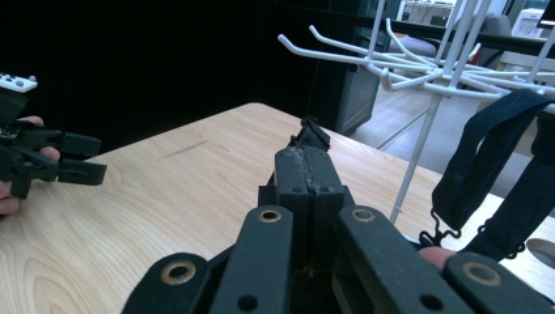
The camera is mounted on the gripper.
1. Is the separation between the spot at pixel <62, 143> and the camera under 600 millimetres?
yes
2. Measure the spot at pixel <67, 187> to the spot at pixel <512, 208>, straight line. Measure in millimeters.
449
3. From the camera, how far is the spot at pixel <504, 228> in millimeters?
149
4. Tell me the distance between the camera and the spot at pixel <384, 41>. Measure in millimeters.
1547
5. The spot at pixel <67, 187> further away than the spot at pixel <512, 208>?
yes
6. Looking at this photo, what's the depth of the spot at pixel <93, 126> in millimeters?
1005
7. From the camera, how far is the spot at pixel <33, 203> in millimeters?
336
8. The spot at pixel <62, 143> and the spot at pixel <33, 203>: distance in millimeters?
78
